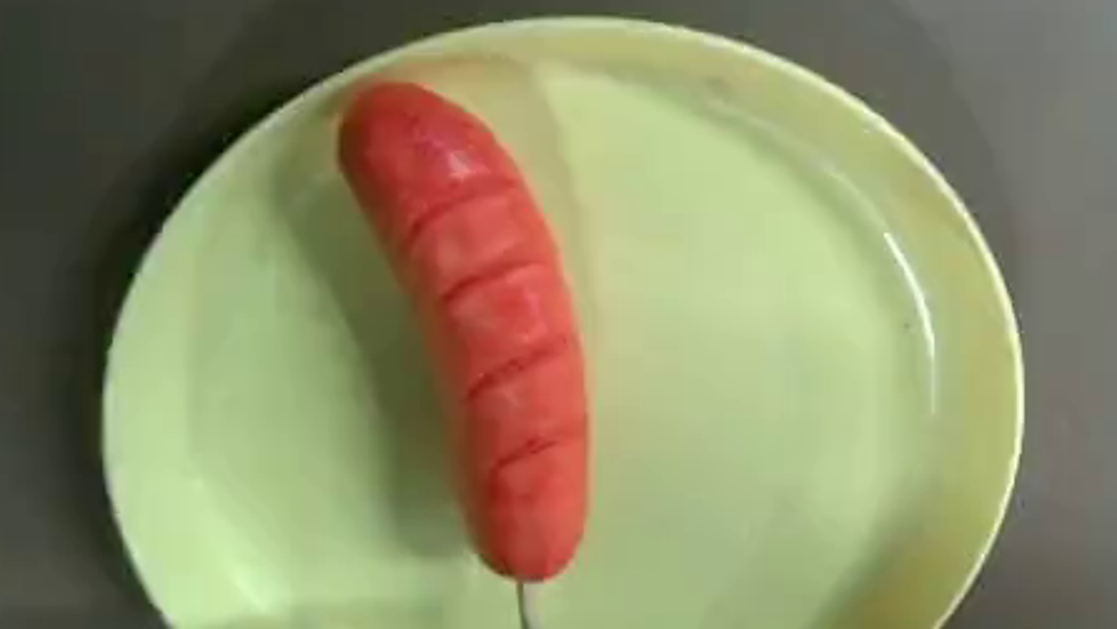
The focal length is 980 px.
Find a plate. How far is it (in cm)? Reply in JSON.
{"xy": [807, 540], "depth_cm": 23.7}
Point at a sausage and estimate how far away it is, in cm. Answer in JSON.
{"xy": [484, 329], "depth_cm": 17.3}
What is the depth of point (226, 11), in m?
0.168
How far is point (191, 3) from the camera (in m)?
0.166
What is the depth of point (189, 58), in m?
0.171
